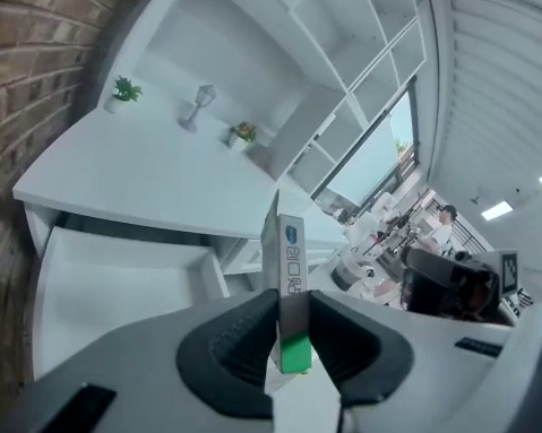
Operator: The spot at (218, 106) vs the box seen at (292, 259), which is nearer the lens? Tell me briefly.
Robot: The box seen at (292, 259).
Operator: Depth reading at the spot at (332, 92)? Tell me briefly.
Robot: It's 0.630 m away.
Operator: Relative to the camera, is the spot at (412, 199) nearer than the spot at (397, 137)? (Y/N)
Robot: N.
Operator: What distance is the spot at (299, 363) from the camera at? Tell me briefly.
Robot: Roughly 0.095 m.
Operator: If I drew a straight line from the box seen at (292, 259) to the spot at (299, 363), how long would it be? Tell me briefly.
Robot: approx 0.074 m
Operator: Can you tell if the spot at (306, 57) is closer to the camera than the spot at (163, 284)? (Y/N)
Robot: N.
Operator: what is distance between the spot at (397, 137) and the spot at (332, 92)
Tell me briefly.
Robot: I get 2.421 m.
